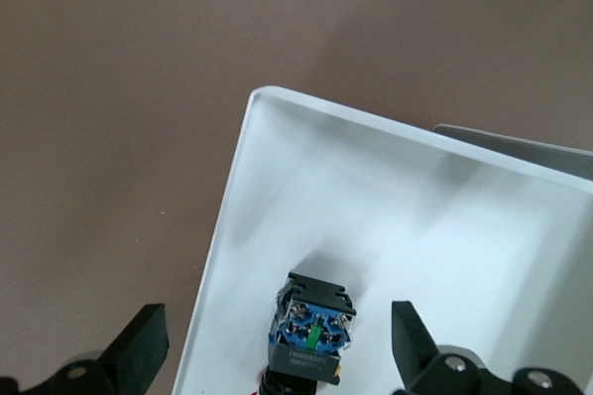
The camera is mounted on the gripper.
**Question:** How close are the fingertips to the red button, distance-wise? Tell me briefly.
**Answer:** The gap between the jaw tips and the red button is about 1.9 centimetres.

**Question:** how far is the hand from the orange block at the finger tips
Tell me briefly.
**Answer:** I can't tell, because I don't see any orange block.

